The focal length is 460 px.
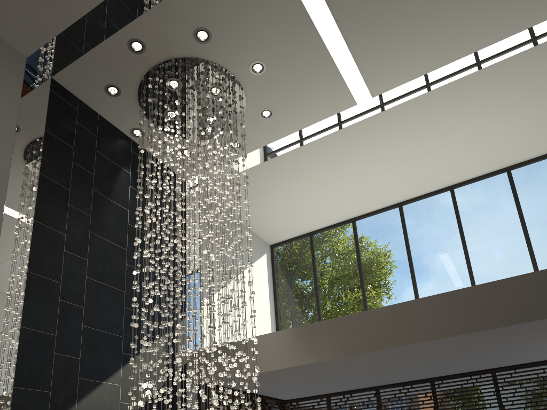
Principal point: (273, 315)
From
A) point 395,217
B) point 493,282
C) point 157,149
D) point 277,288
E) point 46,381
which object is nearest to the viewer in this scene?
point 46,381

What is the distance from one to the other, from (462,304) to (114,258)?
396 cm

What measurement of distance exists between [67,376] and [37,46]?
11.3 feet

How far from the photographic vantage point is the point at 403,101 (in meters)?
5.87

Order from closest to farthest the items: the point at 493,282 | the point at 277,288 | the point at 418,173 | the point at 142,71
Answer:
the point at 493,282 → the point at 142,71 → the point at 418,173 → the point at 277,288

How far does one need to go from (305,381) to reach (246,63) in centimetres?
414

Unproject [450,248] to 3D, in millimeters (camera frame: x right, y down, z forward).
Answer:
(2862, -1088, 7467)

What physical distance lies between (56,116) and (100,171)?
0.71m

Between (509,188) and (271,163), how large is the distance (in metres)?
3.77

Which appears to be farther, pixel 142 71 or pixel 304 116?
pixel 304 116

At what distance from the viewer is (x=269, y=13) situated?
15.2 feet

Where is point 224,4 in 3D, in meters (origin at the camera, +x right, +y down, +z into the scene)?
(-0.48, -3.06, 4.53)

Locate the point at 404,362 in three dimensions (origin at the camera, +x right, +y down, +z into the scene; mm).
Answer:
(1671, 604, 5894)

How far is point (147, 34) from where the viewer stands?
15.7ft

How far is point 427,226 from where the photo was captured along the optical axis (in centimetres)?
776

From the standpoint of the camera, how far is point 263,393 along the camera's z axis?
24.1 feet

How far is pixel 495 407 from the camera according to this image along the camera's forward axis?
652cm

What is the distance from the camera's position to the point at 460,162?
7132mm

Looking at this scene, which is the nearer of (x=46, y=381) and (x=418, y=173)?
(x=46, y=381)

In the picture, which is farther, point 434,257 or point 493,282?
point 434,257

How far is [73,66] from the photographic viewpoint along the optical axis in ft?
16.7

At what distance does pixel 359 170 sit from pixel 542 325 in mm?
3707

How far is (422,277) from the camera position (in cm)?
757
